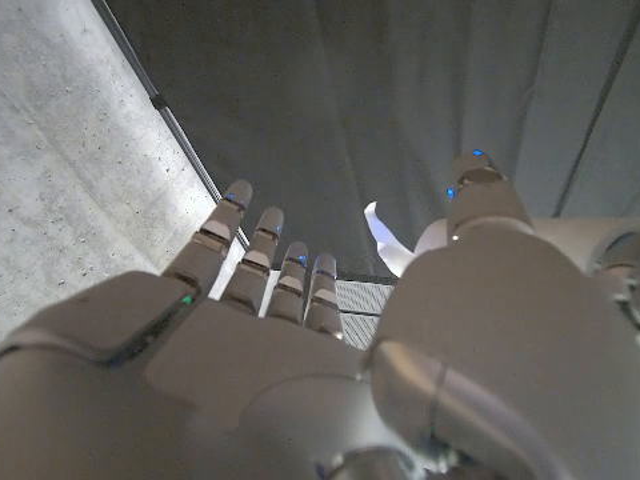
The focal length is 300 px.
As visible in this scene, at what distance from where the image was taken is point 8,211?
45.2 cm

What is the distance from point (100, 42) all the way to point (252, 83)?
331mm

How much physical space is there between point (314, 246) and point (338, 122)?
365 mm

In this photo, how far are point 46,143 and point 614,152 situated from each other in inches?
36.40

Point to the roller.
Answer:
(387, 243)

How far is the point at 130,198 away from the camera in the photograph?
2.157ft

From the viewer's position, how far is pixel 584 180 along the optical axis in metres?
0.513

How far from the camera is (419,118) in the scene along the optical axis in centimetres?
51.9

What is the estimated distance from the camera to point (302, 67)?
0.515 meters

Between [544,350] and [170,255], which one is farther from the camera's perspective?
[170,255]

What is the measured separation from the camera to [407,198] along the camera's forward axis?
2.107 feet

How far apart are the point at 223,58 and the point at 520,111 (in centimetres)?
50.0

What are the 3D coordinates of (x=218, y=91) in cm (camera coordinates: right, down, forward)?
(-20.4, -27.3, 59.2)

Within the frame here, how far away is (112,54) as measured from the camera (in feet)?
2.024

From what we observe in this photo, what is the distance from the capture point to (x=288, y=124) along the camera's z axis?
60.1 centimetres

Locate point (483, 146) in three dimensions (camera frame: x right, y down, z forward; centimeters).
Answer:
(27.6, -14.7, 52.1)

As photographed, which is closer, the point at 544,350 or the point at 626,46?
the point at 544,350
